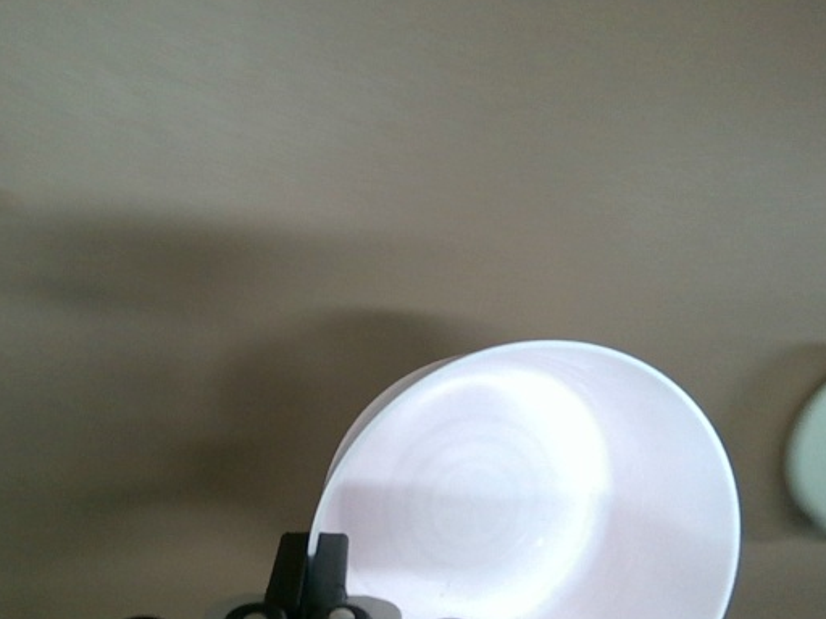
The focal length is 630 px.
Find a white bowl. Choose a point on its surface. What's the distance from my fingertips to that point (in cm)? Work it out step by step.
Where the fingertips would meet: pixel (312, 570), depth ≈ 16.4 cm
White bowl: pixel (534, 492), depth ≈ 20.0 cm
Ahead = object depth - fingertip depth = 20.0 - 16.4 = 3.6 cm
Right of the fingertips ≈ 6.9 cm
Down from the fingertips ≈ -1.2 cm
Straight-line distance = √(ahead² + right² + down²) = √(3.6² + 6.9² + (-1.2)²) = 7.9 cm
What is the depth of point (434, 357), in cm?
26.9
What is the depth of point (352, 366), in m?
0.261
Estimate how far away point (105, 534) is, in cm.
25.4
